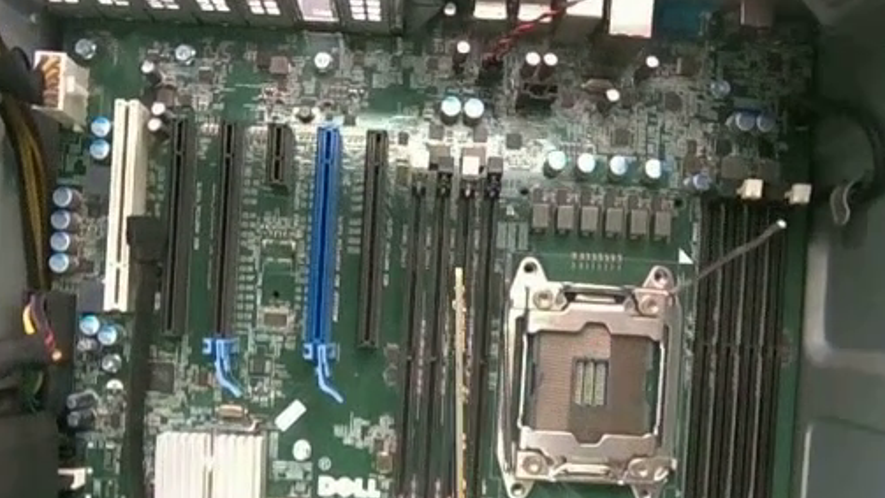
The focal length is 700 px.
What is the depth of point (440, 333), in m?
0.29
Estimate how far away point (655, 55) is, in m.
0.30
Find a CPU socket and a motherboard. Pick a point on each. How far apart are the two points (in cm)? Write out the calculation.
CPU socket: pixel (593, 351), depth ≈ 29.5 cm
Motherboard: pixel (437, 310), depth ≈ 29.4 cm
Offset in the image plane ≈ 6.9 cm
Depth offset = 29.5 − 29.4 = 0.1 cm
Straight-line distance = √(offset in the image plane² + depth offset²) = √(6.9² + 0.1²) = 6.9 cm
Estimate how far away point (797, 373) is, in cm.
30.0
